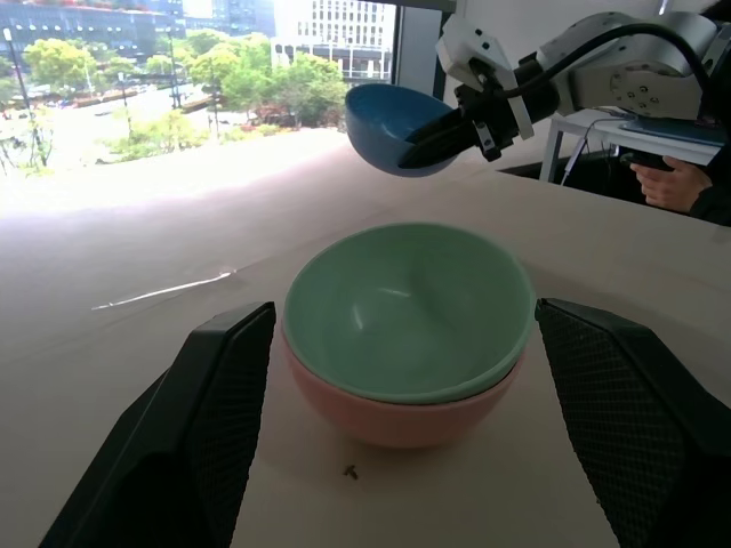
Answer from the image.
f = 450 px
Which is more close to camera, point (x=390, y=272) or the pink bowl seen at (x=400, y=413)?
The pink bowl seen at (x=400, y=413)
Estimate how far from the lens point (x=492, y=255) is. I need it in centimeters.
Approximately 25.8cm
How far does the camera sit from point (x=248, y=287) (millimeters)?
Approximately 362mm
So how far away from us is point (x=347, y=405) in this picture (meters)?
Approximately 0.197m
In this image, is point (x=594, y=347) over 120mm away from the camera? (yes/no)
No
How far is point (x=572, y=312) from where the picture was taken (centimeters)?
Approximately 8.9cm
